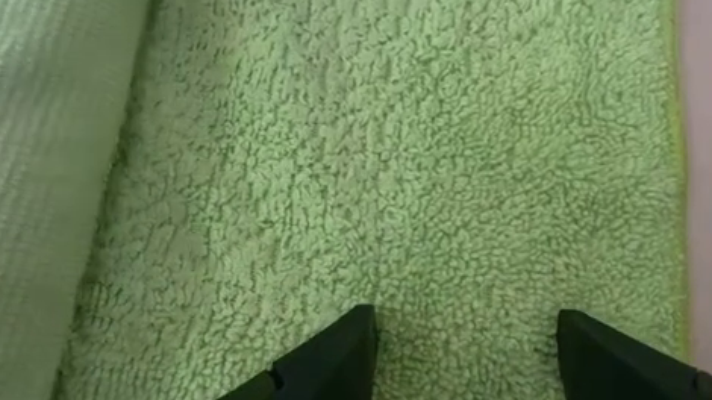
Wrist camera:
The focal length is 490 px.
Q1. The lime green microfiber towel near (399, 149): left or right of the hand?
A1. Left for the lime green microfiber towel near (399, 149).

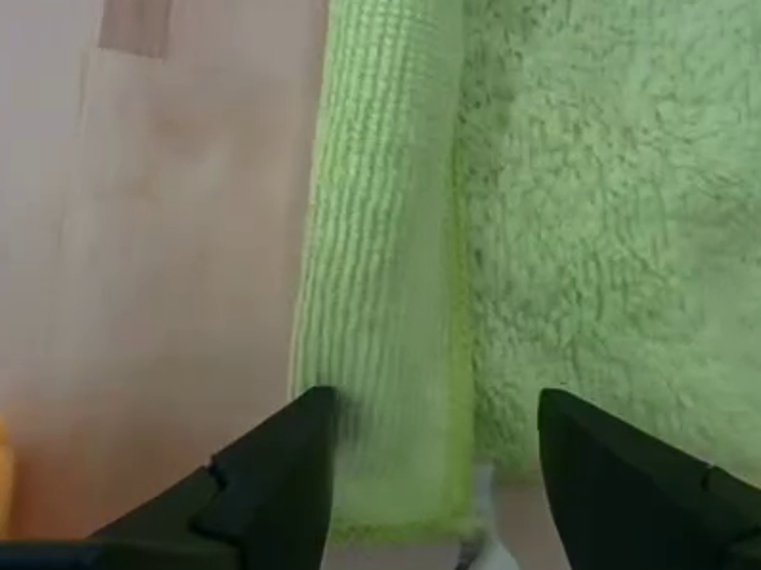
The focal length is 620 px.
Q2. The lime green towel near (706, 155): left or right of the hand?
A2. Right for the lime green towel near (706, 155).

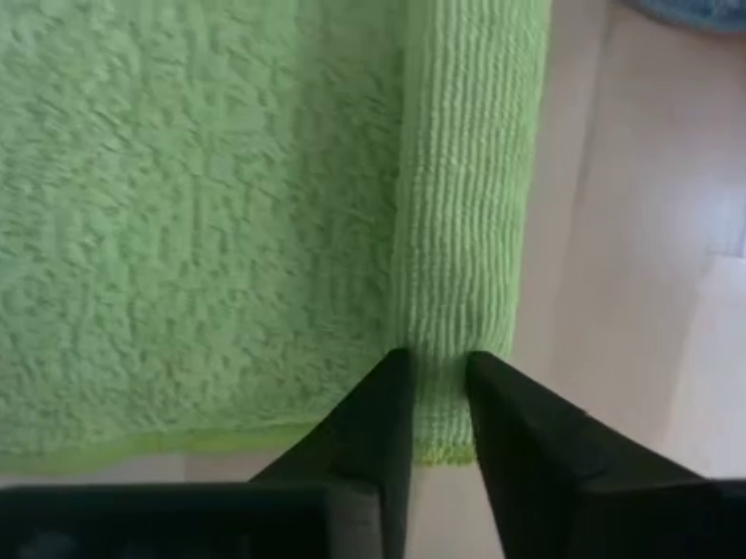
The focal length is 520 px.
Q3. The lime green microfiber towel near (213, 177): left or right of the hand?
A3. Left for the lime green microfiber towel near (213, 177).

